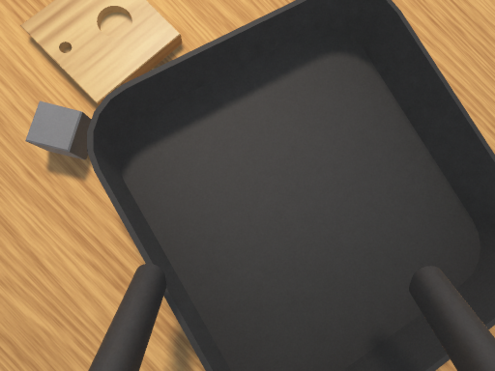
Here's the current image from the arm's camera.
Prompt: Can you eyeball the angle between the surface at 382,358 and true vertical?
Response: 0°.

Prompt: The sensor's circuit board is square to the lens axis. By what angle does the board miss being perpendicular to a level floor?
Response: 81°.

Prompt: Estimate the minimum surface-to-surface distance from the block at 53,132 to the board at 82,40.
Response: 0.010 meters.

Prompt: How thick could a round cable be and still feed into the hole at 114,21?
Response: 0.021 meters.

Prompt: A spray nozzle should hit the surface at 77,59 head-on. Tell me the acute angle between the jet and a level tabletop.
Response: 90°.

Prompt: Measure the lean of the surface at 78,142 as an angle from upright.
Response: 0°.

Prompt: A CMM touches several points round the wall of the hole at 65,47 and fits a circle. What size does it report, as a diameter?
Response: 0.007 meters.

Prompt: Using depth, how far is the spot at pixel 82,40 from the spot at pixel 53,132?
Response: 0.064 meters.

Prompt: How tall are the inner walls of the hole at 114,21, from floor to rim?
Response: 0.006 meters.

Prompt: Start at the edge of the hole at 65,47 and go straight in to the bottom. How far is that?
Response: 0.005 meters.

